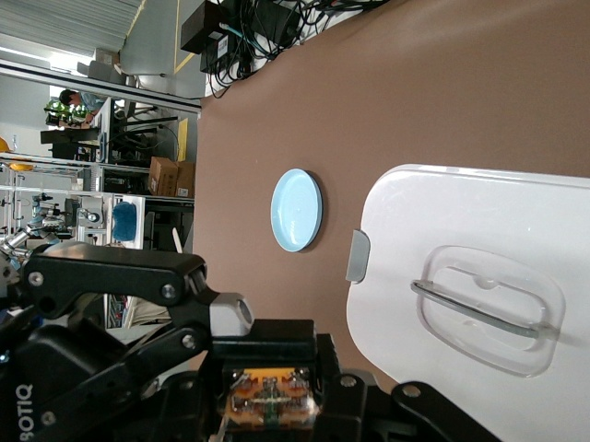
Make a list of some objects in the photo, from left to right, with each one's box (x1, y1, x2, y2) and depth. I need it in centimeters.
black power adapter: [180, 0, 226, 54], 108.0 cm
black power adapter: [200, 34, 238, 74], 115.3 cm
black power adapter: [251, 0, 301, 47], 88.2 cm
light blue plate: [271, 169, 323, 252], 79.0 cm
white plastic storage box: [348, 166, 590, 442], 32.3 cm

